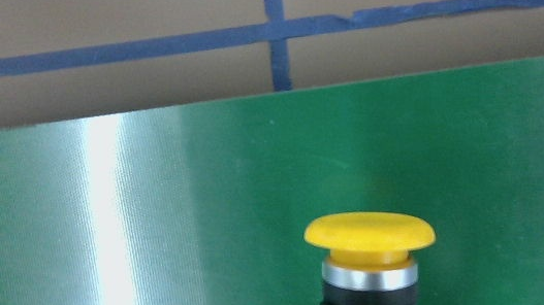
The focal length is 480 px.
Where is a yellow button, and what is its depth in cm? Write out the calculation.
Pixel: (363, 240)
Edge pixels: (308, 241), (434, 241)
Size in the image = 434 - 308 = 126 px
Real size ≈ 4.0 cm
Depth = focal length × real size / size in the image = 480 × 4.0 / 126 = 15.2 cm
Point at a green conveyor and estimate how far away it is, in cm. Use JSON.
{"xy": [159, 270], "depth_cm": 20.0}
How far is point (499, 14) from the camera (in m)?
0.258
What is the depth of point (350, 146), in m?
0.195
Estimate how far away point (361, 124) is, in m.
0.194
